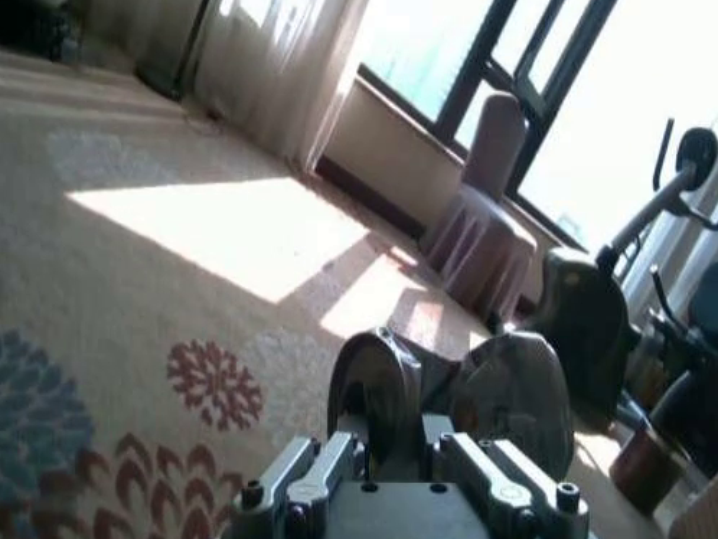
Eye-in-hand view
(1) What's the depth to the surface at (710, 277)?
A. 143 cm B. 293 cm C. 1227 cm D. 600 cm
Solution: B
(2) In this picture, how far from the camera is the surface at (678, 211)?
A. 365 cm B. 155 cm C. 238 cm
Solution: C
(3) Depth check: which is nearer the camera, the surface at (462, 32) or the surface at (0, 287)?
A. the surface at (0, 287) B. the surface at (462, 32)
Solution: A
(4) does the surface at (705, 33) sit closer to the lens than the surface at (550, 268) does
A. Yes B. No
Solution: B
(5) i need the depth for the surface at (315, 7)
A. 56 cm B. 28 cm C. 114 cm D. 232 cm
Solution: D
